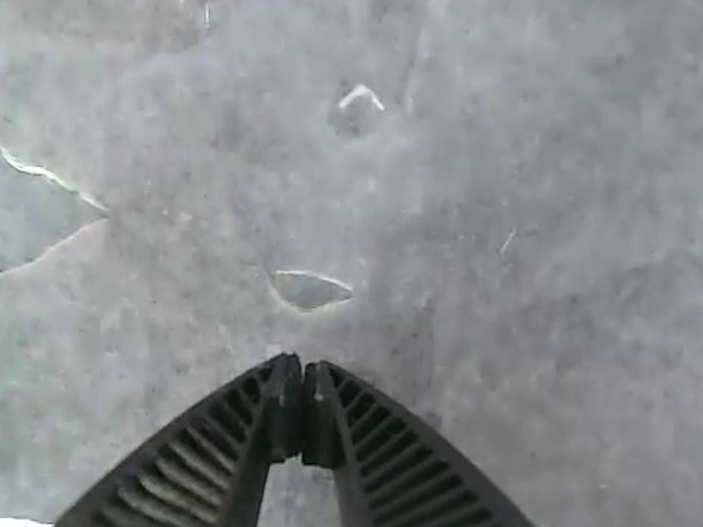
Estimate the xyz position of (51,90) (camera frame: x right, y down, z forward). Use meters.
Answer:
(-0.063, -0.037, 0.142)

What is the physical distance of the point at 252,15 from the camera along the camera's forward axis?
0.467 ft

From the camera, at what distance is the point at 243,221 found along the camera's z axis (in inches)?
5.43

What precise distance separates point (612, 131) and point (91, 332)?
0.113 meters

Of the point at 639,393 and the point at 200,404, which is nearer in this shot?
the point at 200,404

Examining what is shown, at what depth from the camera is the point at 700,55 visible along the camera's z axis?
5.44 inches

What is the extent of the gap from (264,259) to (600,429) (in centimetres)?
7.3

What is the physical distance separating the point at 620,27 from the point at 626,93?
1.4 cm

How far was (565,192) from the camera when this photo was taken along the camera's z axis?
137 millimetres

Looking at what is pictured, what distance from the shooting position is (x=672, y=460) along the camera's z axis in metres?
0.131

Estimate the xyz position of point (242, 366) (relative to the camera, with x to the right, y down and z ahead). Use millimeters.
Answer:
(-22, 21, 135)

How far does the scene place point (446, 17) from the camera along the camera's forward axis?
14.1cm

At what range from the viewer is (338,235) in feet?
0.449

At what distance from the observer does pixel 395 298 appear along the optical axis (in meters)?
0.135

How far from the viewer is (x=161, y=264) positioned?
0.137 metres

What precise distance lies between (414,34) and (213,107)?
0.044m

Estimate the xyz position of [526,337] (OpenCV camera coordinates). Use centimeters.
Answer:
(3.4, 1.4, 13.4)

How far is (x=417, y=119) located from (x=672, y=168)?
0.051m

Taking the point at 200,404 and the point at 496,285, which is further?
the point at 496,285

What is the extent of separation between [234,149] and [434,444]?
7.3cm

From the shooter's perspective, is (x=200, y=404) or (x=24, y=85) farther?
(x=24, y=85)
